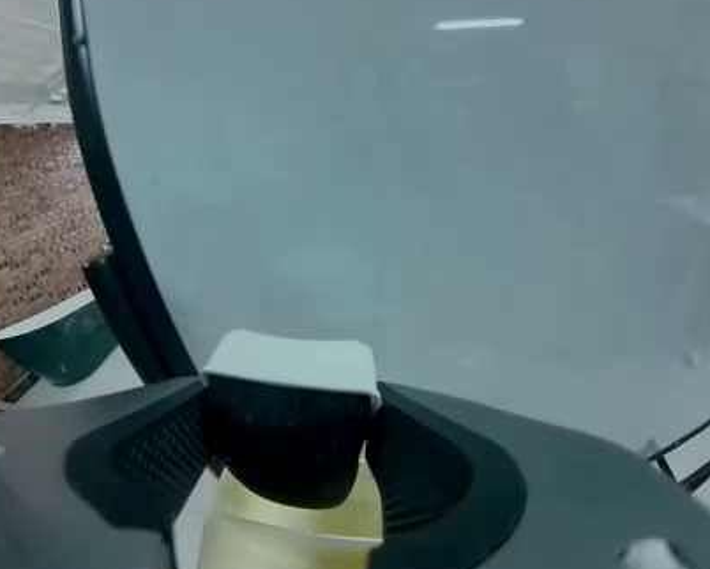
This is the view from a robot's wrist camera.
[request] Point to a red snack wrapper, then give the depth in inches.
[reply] not visible
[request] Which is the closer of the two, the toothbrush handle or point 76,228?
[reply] not in the image
[request] Point to the eraser, then give the depth in inches.
[reply] 288,423, 3.1 inches
